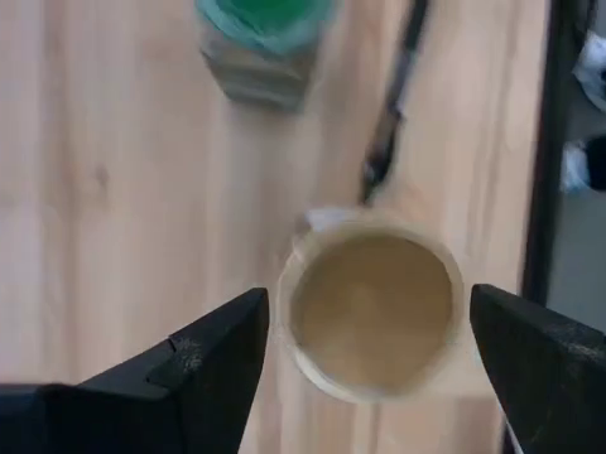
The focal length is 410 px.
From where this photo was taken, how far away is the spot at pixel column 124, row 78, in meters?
around 0.219 m

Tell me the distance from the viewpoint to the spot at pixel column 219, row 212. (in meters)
around 0.230 m

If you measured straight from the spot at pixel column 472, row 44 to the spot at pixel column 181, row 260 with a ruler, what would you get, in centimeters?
around 20.7 cm

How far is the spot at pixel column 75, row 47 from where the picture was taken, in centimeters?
around 21.6 cm

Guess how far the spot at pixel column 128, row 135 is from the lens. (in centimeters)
around 22.2 cm

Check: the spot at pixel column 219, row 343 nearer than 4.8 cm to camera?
no

